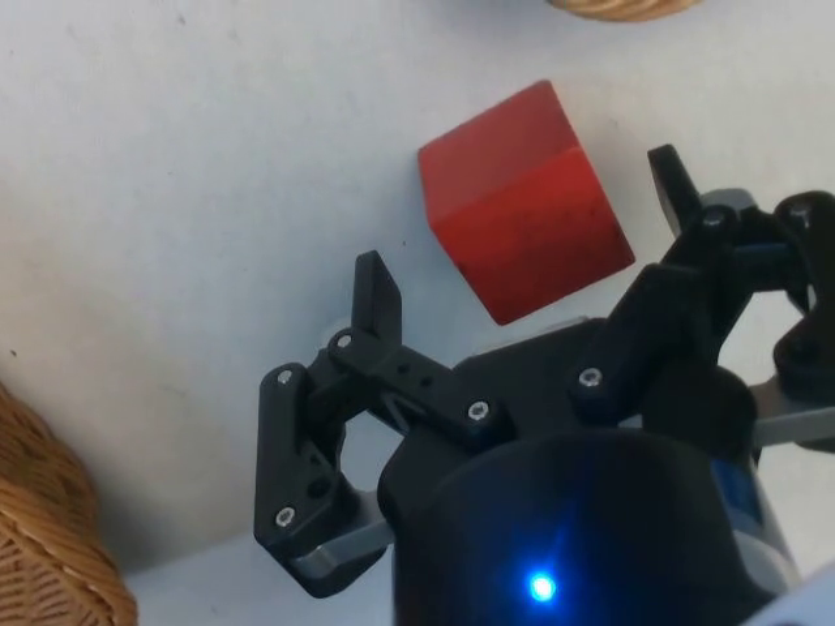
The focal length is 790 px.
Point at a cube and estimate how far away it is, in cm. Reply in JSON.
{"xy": [522, 201], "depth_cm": 23.2}
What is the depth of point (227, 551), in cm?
40.8
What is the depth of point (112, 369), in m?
0.33
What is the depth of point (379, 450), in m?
0.37
